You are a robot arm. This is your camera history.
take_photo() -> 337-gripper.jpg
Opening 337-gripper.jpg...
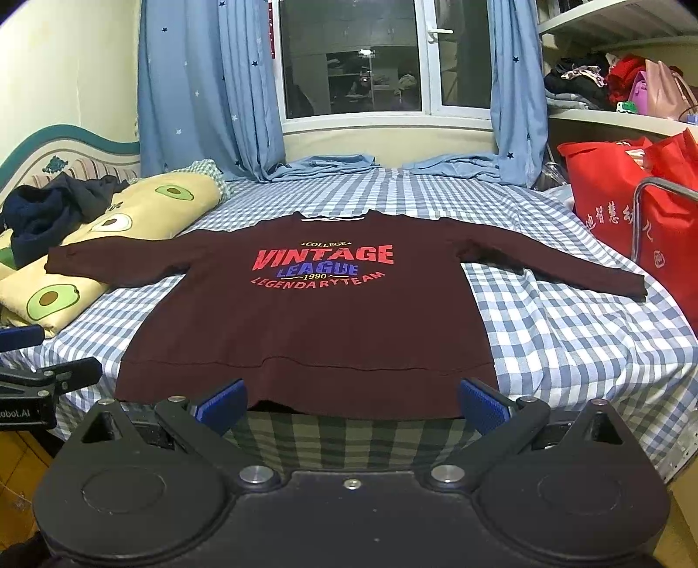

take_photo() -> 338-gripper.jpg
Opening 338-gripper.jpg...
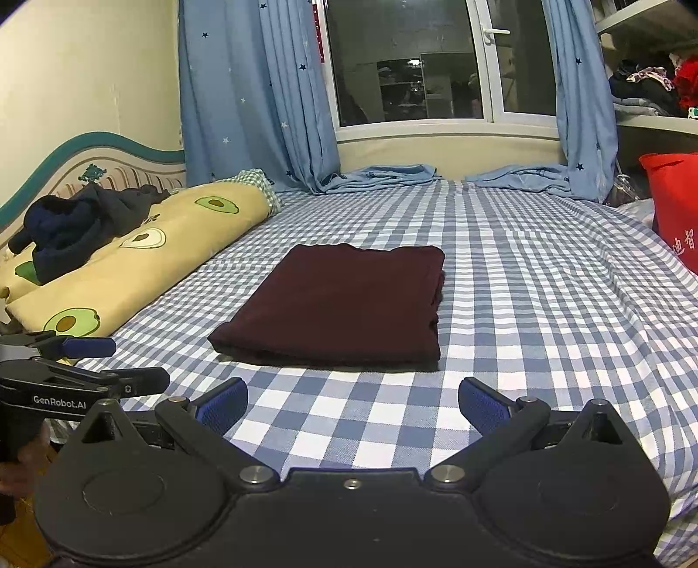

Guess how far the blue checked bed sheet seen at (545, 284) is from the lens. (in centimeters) 49.2 centimetres
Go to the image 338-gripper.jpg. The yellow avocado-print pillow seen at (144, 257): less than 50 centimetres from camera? no
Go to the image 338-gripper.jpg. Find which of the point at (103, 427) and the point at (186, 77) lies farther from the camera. the point at (186, 77)
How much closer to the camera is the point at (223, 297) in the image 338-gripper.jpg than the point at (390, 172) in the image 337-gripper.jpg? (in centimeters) 88.1 centimetres
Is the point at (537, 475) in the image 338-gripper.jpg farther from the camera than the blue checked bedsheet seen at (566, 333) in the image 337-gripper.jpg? no
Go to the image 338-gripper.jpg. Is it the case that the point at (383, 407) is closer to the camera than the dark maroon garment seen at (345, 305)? yes
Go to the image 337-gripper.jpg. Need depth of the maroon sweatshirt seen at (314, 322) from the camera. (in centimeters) 46.3 centimetres
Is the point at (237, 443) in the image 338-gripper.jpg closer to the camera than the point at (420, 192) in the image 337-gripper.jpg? yes
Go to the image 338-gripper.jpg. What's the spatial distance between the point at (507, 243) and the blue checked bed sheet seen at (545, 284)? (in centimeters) 20.9 centimetres
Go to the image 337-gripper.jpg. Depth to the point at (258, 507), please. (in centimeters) 4.5 centimetres
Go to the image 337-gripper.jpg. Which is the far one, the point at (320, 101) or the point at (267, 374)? the point at (320, 101)
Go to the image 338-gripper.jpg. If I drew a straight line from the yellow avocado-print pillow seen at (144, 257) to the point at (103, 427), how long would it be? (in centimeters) 72.4 centimetres
